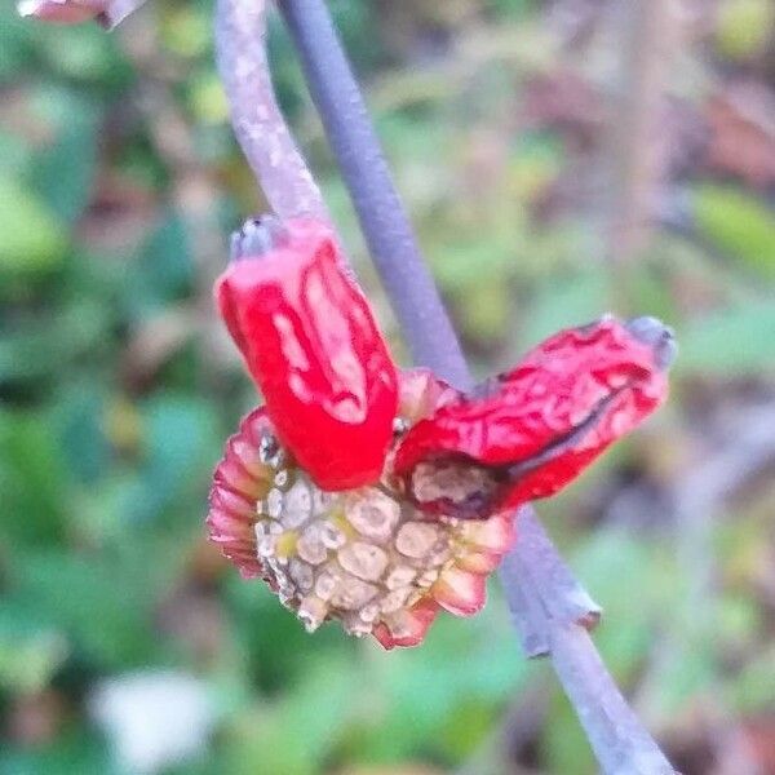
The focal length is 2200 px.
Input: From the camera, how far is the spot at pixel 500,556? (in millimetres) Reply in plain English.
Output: Relative to the camera, the spot at pixel 500,556 sits at a depth of 106 millimetres.
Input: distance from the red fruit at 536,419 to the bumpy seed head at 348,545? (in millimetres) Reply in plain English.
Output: In the real scene, the red fruit at 536,419 and the bumpy seed head at 348,545 are separated by 13 millimetres, point to point.
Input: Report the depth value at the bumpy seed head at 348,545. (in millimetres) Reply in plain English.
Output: In camera coordinates, the bumpy seed head at 348,545 has a depth of 105 millimetres.
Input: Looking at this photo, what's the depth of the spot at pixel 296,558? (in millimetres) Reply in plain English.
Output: The camera sees the spot at pixel 296,558 at a depth of 106 millimetres.
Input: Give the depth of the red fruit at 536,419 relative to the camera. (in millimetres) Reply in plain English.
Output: Measured from the camera, the red fruit at 536,419 is 97 millimetres away.
